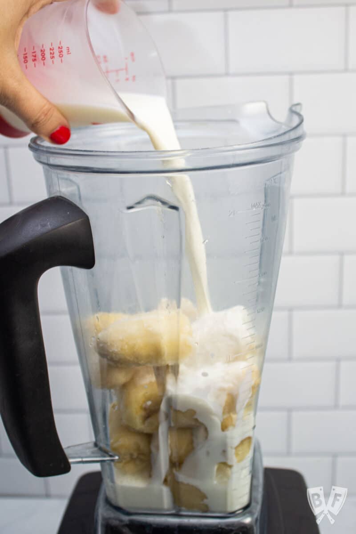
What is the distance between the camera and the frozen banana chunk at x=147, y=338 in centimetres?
58.0 centimeters.
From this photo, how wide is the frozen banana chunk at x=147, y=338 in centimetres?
Approximately 3.3 centimeters.
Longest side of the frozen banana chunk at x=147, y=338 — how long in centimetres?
Approximately 6.2 centimeters.
